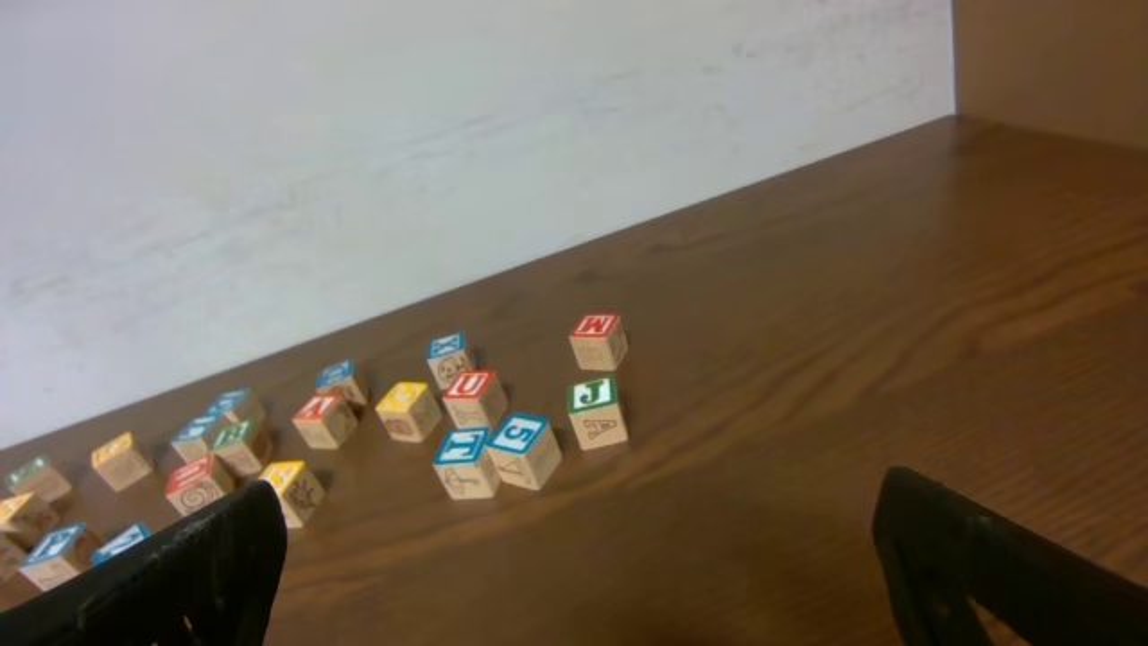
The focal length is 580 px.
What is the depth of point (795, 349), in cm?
38.2
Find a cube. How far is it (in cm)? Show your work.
Pixel: (600, 343)
Edge pixels: (571, 342), (626, 342)
Apparent size = 626 - 571 = 55 px
Real size: about 4.0 cm
Depth = focal length * real size / apparent size = 580 * 4.0 / 55 = 42.2 cm
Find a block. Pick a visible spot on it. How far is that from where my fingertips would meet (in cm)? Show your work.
Where the fingertips would meet: at (567, 534), depth: about 9.5 cm
Block: at (592, 397), depth: about 35.1 cm
Forward = object depth - fingertip depth = 35.1 - 9.5 = 25.6 cm
Right of the fingertips: about 1.5 cm
Down from the fingertips: about 1.1 cm
Straight-line distance = sqrt(forward^2 + right^2 + down^2) = sqrt(25.6^2 + 1.5^2 + 1.1^2) = 25.7 cm
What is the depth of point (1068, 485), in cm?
25.0
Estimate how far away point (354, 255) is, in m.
0.587
